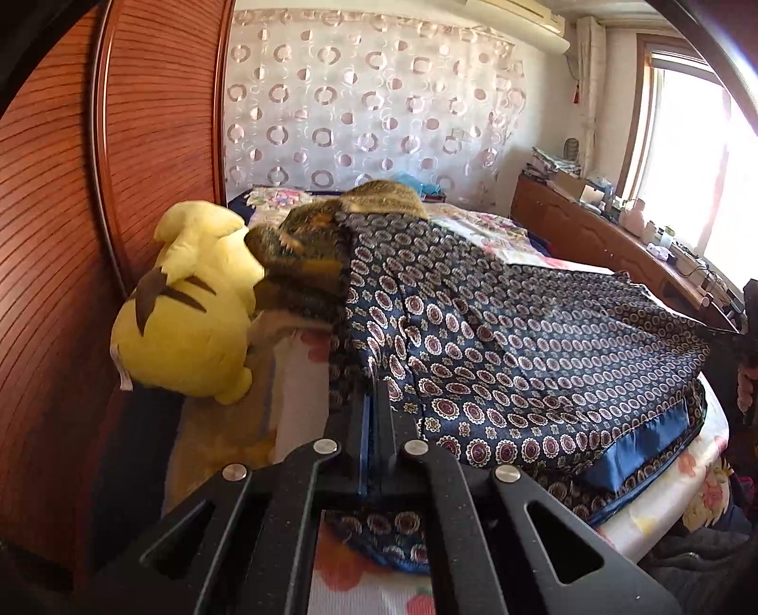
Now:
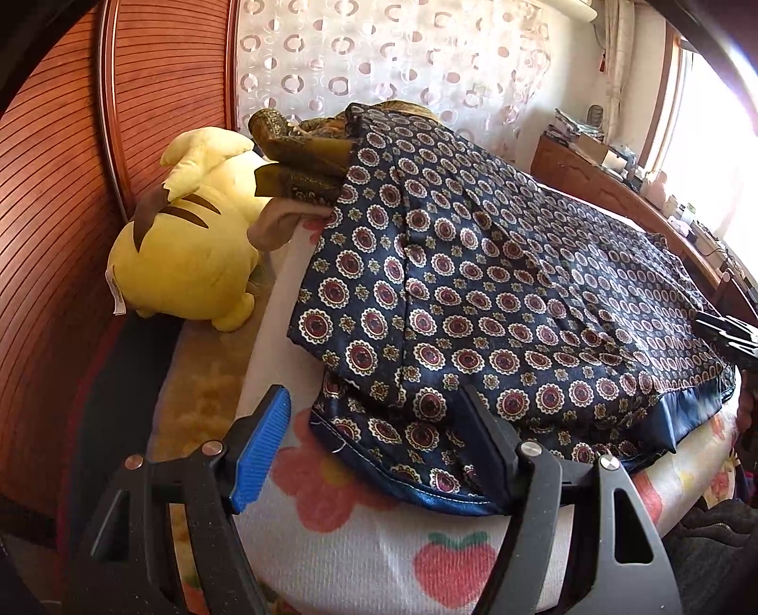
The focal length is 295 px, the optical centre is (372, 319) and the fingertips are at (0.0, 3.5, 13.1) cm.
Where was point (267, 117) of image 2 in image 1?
[262, 235]
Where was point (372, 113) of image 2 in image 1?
[353, 219]
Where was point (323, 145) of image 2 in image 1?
[314, 267]
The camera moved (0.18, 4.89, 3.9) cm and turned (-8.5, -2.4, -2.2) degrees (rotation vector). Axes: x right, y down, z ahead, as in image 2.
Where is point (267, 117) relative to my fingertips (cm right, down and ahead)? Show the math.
Match in image 1: (262, 235)
Lens distortion: too large to triangulate
Estimated depth ≈ 17.2 cm
Right of the camera ≈ -7.8 cm
Down from the camera ≈ -15.2 cm
From the fingertips = (right, down, depth) − fingertips = (-7.8, -15.2, 17.2) − (0.0, 3.5, 13.1) = (-7.8, -18.7, 4.1) cm
Between the fingers? no
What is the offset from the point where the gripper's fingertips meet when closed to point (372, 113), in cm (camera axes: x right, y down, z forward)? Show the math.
Match in image 1: (353, 219)
Lens distortion: too large to triangulate
Estimated depth ≈ 20.4 cm
Right of the camera ≈ 0.0 cm
Down from the camera ≈ -17.4 cm
From the fingertips = (right, down, depth) − fingertips = (0.0, -17.4, 20.4) − (0.0, 3.5, 13.1) = (0.0, -20.9, 7.3) cm
Between the fingers? no
